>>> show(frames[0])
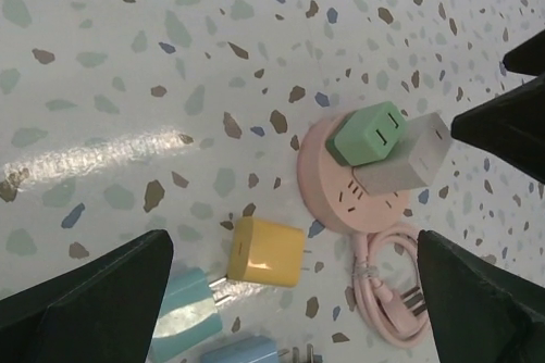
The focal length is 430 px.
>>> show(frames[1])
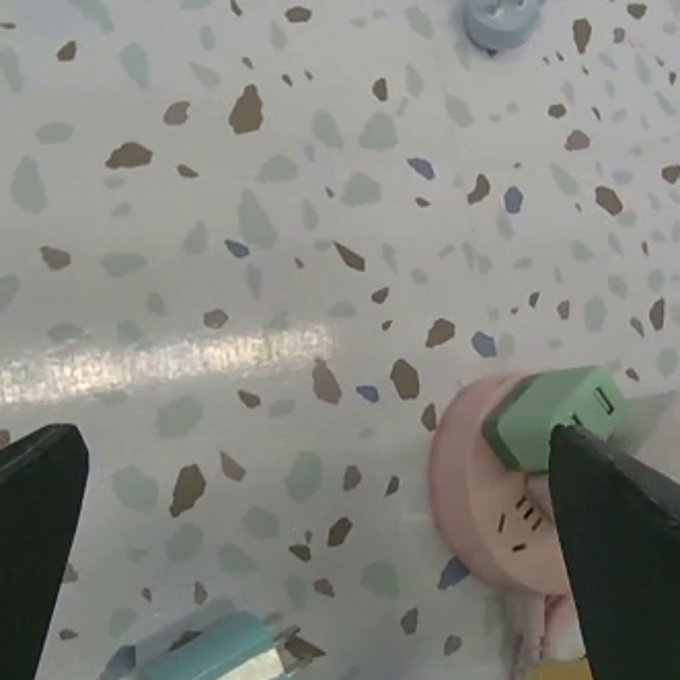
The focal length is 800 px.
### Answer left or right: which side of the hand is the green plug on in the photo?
Right.

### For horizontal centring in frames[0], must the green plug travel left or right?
Left.

